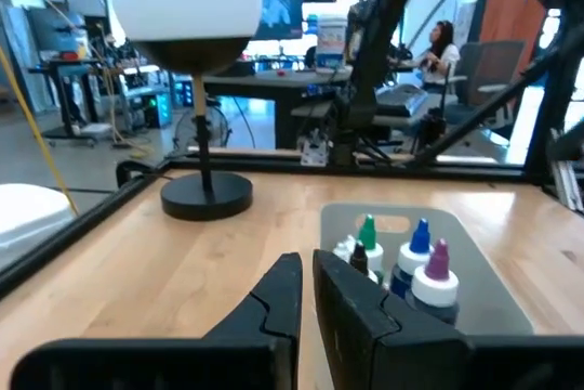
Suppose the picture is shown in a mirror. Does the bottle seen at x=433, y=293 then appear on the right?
No

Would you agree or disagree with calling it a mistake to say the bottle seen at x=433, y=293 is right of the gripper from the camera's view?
Disagree

